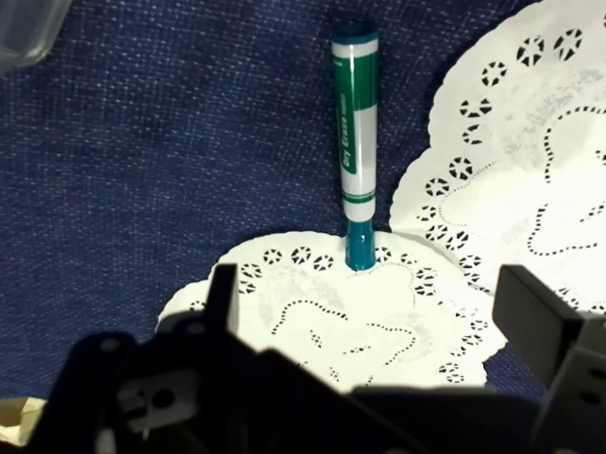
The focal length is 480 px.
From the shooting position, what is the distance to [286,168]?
245mm

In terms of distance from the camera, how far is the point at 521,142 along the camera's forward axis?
0.248 m

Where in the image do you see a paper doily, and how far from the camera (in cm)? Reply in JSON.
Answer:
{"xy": [337, 311], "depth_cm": 31.6}

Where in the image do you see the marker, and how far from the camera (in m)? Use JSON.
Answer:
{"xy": [359, 149], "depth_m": 0.227}

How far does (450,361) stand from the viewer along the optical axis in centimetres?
36.1

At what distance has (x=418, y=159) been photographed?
0.249 m

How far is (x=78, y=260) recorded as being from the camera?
269mm

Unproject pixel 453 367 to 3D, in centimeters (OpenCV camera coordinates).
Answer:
(11.3, 10.6, 36.7)

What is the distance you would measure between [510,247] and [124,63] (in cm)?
23.6

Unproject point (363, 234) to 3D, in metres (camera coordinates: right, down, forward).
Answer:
(0.032, 0.004, 0.263)

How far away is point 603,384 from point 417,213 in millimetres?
183

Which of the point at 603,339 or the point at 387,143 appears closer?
the point at 603,339

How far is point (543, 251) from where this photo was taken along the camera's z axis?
0.974ft

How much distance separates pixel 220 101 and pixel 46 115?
80mm

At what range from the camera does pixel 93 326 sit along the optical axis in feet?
1.000

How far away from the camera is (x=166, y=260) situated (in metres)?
0.275

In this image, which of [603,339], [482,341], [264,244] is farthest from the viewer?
[482,341]

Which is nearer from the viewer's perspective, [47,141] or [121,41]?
[121,41]

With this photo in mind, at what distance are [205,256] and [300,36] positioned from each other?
0.442 feet
